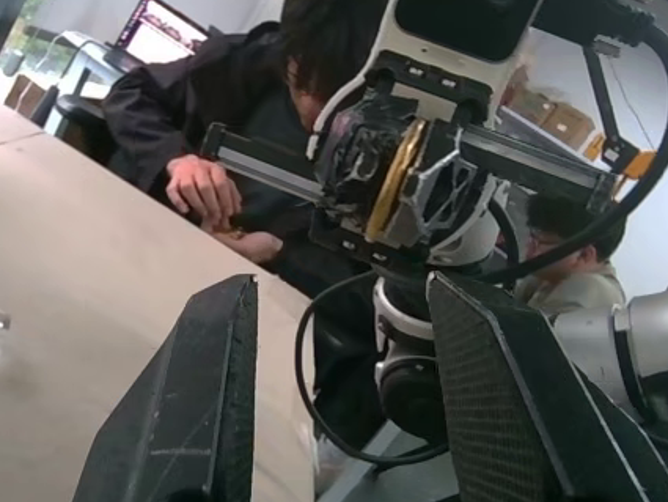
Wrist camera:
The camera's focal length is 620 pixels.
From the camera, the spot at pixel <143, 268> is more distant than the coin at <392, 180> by 40cm.
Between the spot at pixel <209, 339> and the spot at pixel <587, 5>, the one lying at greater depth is the spot at pixel <587, 5>.
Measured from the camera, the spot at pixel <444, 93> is 19cm away.
